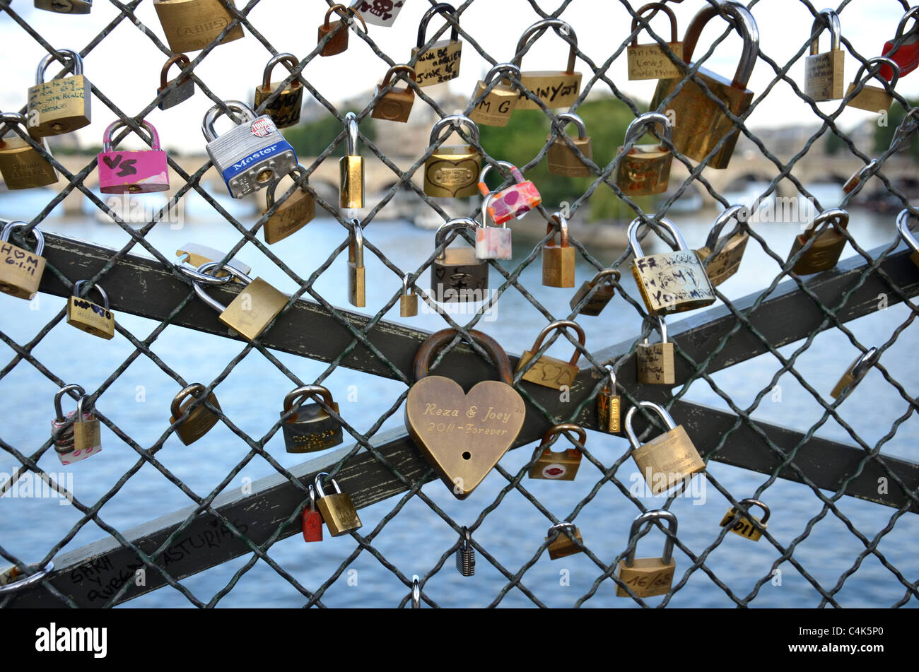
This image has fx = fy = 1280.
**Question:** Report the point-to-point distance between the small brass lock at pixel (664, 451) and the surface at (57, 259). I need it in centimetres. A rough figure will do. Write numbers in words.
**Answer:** Thirty-three centimetres

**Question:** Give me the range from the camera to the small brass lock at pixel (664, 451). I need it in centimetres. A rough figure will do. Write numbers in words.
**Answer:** Sixty-nine centimetres

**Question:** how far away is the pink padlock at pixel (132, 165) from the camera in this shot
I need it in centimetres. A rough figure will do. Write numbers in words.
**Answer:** Sixty-one centimetres

